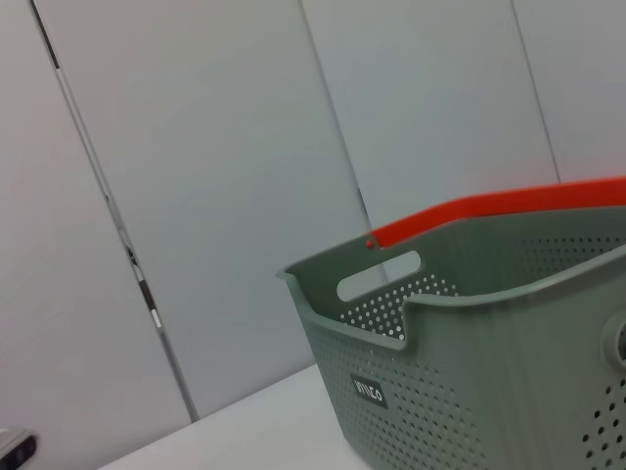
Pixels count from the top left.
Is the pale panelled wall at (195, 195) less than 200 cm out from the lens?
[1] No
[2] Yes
[2]
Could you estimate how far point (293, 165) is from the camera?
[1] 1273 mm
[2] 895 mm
[2]
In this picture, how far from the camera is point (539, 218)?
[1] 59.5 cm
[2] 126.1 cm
[1]
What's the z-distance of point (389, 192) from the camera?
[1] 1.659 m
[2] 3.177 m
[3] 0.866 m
[3]
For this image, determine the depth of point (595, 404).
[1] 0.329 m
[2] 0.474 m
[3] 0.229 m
[1]
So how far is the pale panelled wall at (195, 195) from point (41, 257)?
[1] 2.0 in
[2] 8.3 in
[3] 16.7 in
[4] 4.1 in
[2]
